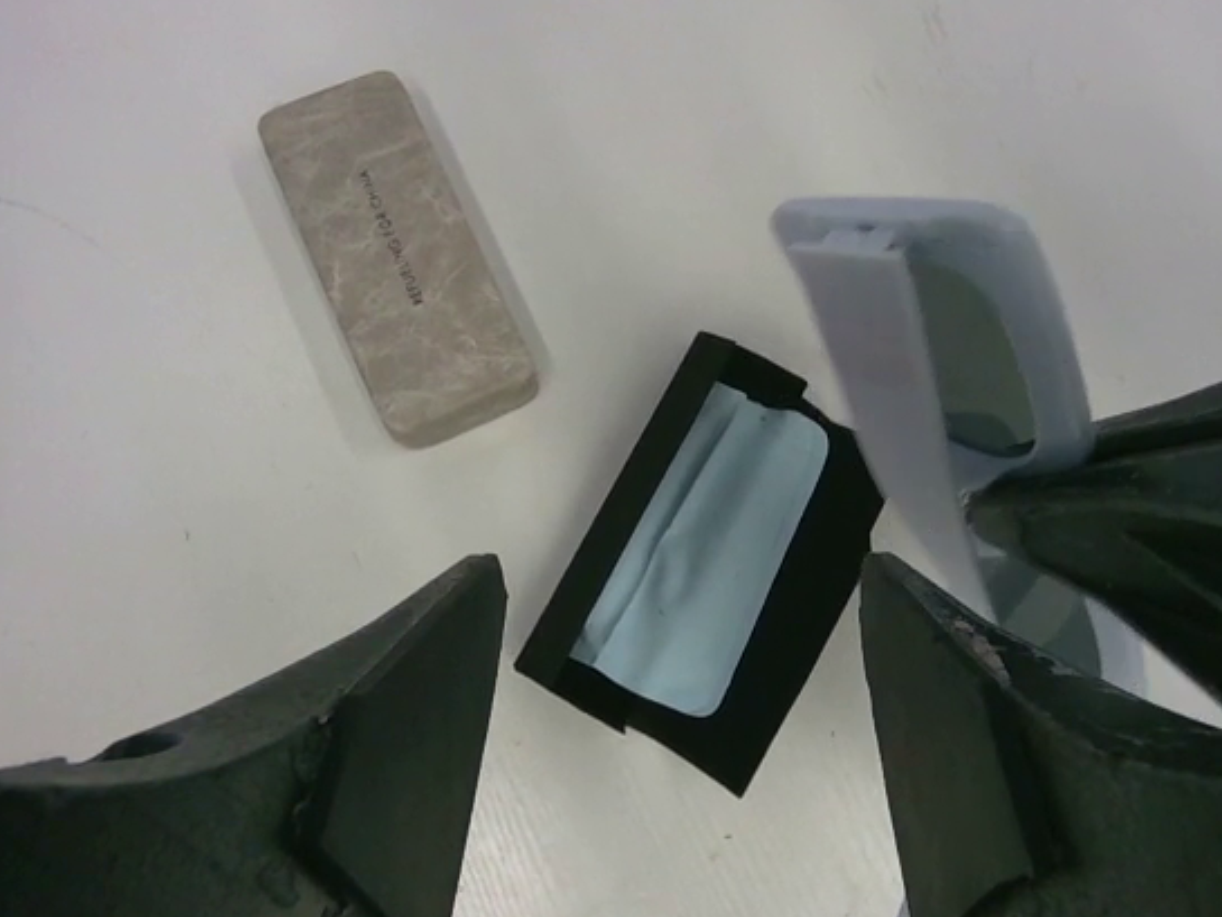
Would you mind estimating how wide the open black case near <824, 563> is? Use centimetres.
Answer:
10.4 cm
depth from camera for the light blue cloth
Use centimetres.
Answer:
37.3 cm
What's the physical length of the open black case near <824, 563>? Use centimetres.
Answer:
15.9 cm
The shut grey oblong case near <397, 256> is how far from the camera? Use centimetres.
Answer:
36.4 cm
